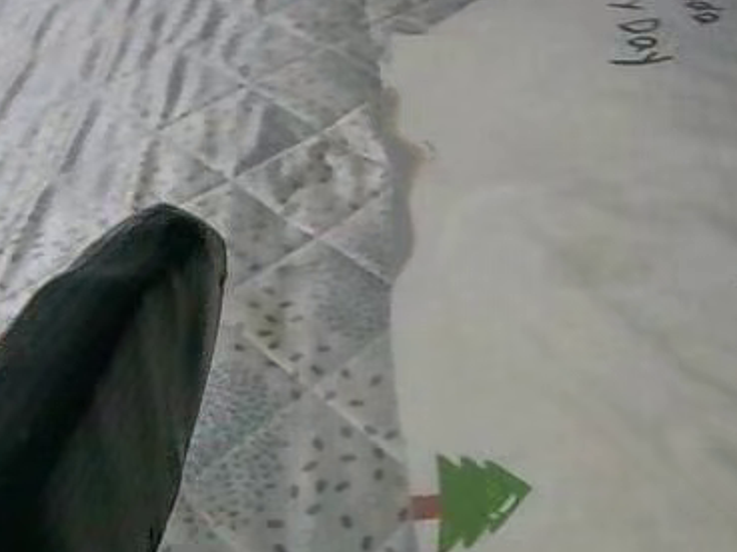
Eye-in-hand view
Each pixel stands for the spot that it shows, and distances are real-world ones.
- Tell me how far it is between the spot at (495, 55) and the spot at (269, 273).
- 9 in
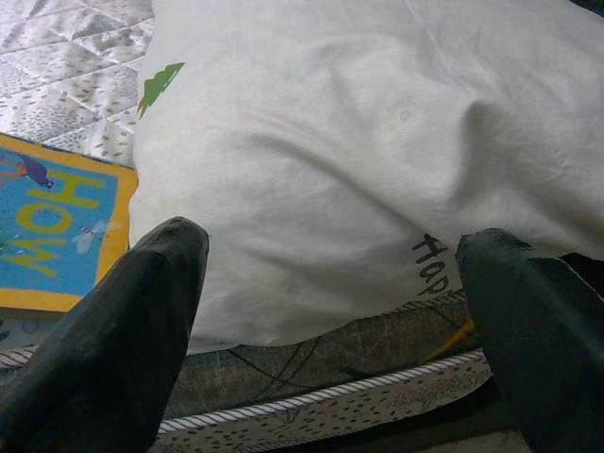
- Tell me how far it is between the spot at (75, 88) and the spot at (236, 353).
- 15 in
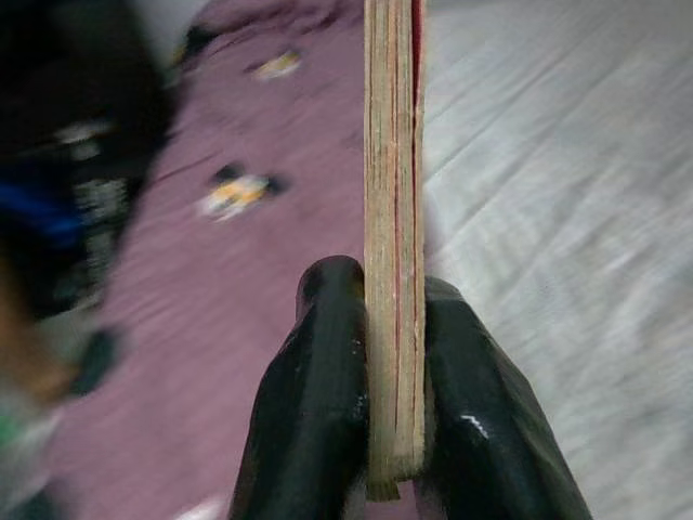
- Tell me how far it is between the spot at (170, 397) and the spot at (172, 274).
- 7 in
